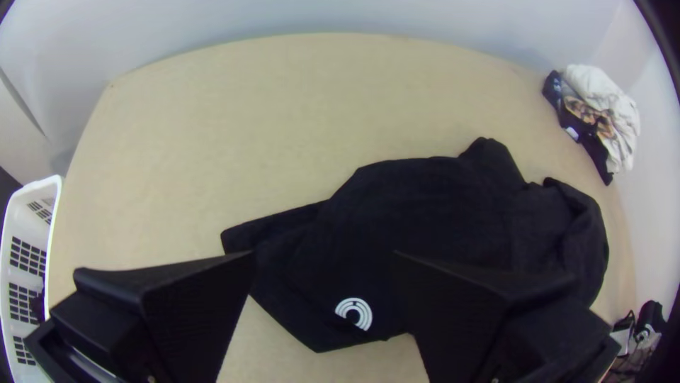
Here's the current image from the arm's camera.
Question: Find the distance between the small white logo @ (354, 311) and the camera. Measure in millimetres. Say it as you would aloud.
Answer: One hundred eighty-one millimetres.

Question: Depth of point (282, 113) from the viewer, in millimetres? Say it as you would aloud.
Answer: Two hundred seventy-three millimetres.

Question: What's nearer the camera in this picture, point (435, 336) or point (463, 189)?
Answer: Point (435, 336).

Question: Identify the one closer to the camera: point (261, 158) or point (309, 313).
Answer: Point (309, 313).

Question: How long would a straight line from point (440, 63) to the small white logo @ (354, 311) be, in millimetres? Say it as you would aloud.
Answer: Four hundred four millimetres.

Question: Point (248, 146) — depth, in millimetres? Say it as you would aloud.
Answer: Two hundred fifty-two millimetres.

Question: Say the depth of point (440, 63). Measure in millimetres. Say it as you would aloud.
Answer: Three hundred forty-four millimetres.

